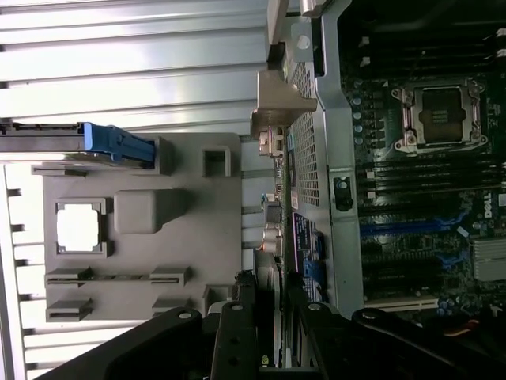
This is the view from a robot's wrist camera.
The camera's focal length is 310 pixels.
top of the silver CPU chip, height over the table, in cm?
1.6 cm

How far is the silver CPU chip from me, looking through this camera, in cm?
32.8 cm

